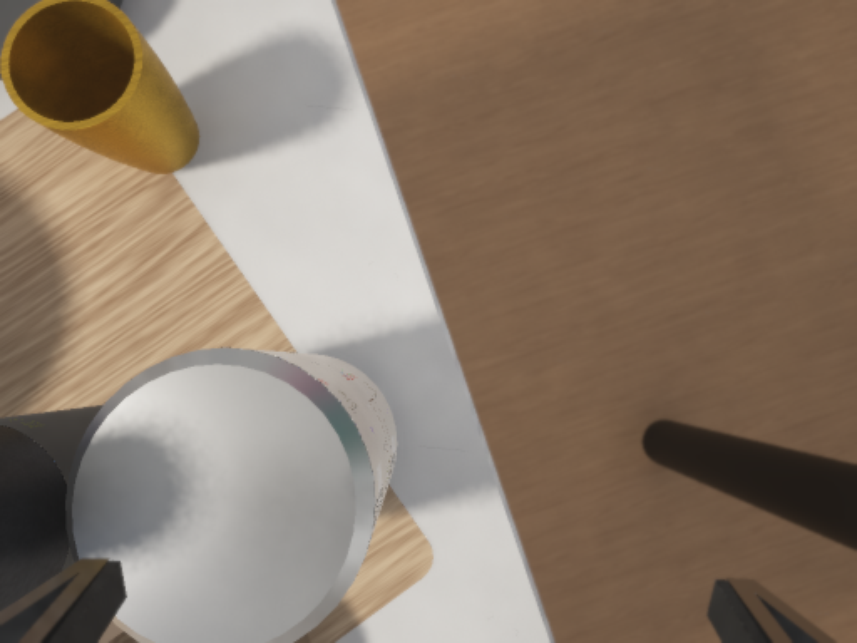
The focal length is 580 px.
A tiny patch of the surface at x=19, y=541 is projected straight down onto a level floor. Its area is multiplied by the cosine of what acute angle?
68 degrees.
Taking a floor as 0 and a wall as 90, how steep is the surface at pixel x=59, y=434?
90 degrees.
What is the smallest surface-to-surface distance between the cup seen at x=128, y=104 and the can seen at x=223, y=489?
3.4 in.
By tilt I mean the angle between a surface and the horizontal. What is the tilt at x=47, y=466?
90 degrees.
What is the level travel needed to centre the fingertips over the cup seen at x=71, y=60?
7.0 in.
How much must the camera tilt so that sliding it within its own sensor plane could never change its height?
4 degrees.
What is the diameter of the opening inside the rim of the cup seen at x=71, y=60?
1.6 in.
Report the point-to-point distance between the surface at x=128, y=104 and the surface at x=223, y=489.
5.2 in.
